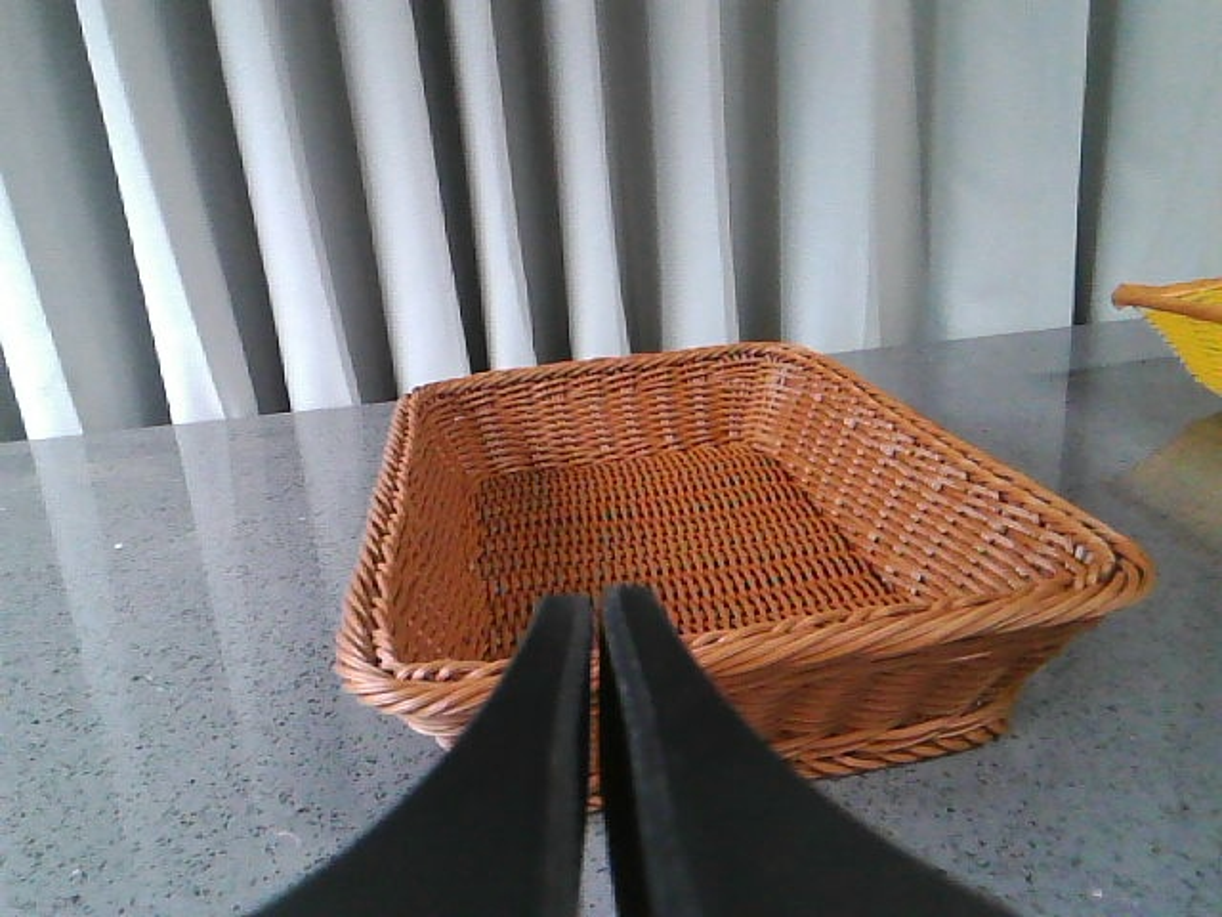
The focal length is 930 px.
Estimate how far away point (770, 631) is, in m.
0.251
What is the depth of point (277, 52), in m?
0.683
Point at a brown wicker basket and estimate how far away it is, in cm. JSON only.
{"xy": [867, 581], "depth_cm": 39.5}
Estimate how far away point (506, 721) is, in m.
0.083
